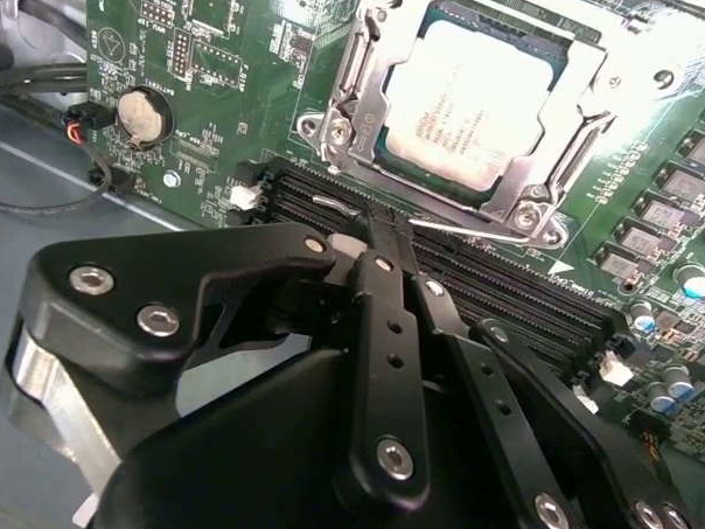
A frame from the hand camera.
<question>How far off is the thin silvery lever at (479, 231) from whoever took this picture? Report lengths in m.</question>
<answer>0.166 metres</answer>
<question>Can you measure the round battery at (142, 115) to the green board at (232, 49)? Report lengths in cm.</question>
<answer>4.7 centimetres</answer>
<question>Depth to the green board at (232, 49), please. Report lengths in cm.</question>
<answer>16.1 centimetres</answer>
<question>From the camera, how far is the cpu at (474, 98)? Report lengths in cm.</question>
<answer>13.8 centimetres</answer>
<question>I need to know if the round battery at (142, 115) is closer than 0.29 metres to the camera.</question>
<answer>yes</answer>
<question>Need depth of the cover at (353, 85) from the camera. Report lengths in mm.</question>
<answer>149 millimetres</answer>
